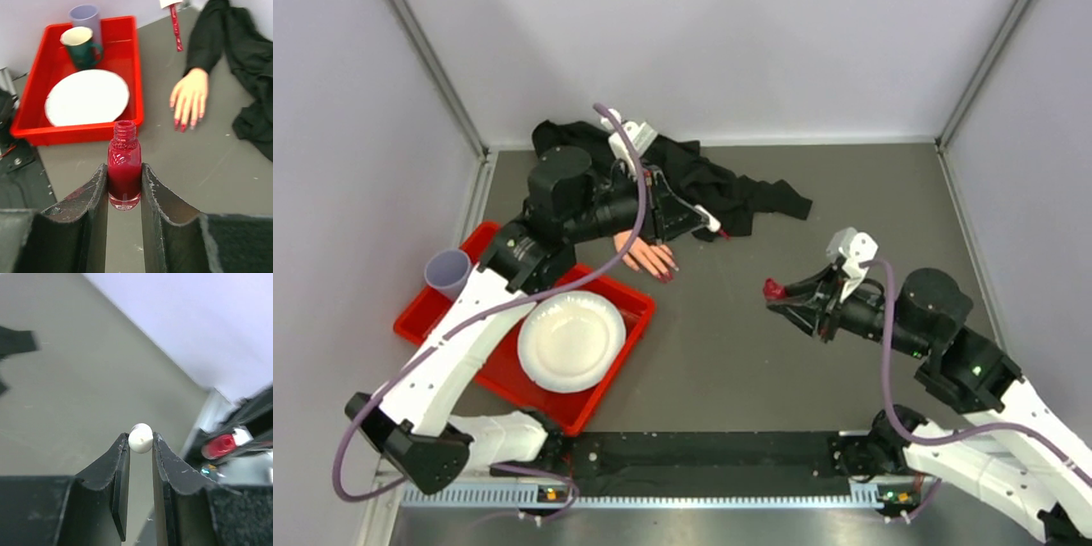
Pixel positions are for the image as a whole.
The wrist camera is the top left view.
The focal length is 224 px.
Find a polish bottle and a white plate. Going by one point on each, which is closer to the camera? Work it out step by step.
Polish bottle: pixel (124, 149), depth ≈ 12.1 cm
White plate: pixel (86, 97), depth ≈ 59.6 cm
Comparison: 12.1 < 59.6
Closer: polish bottle
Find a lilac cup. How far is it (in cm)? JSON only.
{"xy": [85, 17], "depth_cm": 67.2}
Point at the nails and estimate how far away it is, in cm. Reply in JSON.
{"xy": [182, 128], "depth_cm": 52.7}
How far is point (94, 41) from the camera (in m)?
0.675
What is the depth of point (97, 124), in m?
0.468
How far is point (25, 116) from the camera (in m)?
0.524
